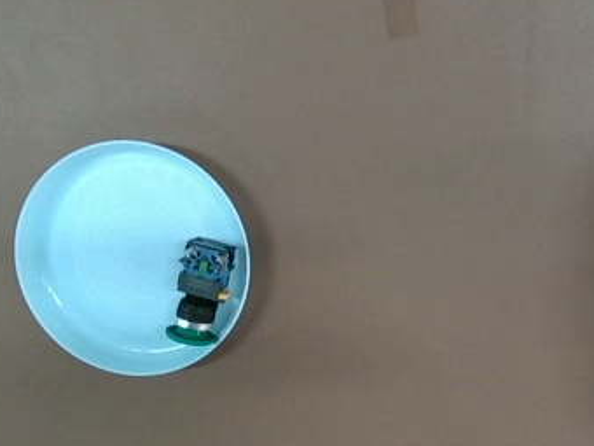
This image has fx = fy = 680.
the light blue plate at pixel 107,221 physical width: 7.3 in
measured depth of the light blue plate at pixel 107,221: 21.0 in
